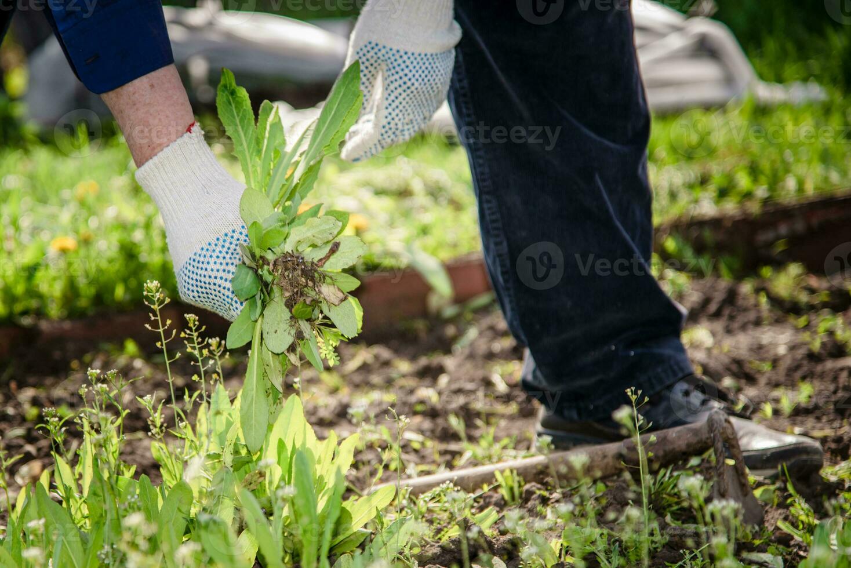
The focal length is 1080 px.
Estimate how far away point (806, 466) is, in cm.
110.0
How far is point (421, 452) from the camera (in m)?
1.25
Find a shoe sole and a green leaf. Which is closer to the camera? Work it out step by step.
Shoe sole: pixel (752, 459), depth ≈ 111.8 cm
Green leaf: pixel (254, 397), depth ≈ 91.7 cm
Depths: 91.7 < 111.8
Closer: green leaf
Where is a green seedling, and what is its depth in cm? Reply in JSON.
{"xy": [287, 246], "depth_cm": 92.1}
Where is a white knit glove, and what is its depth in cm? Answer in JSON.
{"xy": [199, 220], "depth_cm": 94.5}
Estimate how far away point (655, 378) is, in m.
1.17
